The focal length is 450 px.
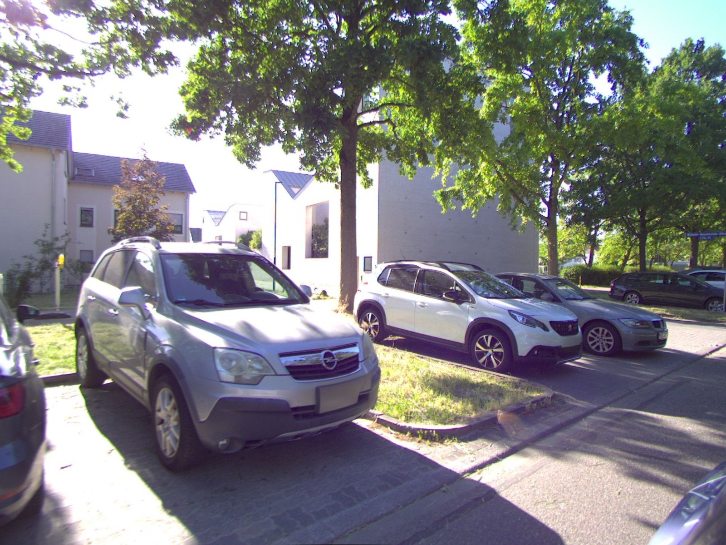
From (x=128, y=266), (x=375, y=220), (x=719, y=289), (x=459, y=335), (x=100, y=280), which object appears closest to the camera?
(x=128, y=266)

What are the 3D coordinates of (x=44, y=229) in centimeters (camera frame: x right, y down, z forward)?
(-1536, -198, 2097)

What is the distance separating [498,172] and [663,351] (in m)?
12.7

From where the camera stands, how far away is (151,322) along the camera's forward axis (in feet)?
12.0

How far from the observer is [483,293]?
273 inches

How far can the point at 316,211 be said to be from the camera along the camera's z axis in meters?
44.4

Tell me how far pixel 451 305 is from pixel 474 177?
15.1 m

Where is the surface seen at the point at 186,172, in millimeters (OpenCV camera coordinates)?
(-14519, -7859, 36228)

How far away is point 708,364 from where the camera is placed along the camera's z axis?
7.70 meters

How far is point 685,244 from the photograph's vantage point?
57140 mm

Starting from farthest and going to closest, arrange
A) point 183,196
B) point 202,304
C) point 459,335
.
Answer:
1. point 183,196
2. point 459,335
3. point 202,304

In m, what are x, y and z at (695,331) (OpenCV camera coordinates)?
(8.36, 1.42, 11.80)

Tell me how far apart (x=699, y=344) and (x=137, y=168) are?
25443 millimetres

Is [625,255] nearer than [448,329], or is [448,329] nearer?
[448,329]

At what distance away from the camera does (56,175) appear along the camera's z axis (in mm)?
21377

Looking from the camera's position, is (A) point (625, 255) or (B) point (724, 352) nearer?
(B) point (724, 352)

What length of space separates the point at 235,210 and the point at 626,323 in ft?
173

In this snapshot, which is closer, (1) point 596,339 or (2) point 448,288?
(2) point 448,288

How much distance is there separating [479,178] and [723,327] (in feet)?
36.7

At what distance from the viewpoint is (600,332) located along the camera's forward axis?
8413 millimetres

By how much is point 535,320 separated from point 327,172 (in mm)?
10558

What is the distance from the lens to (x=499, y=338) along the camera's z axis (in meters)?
6.77

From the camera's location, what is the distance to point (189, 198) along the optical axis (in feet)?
111
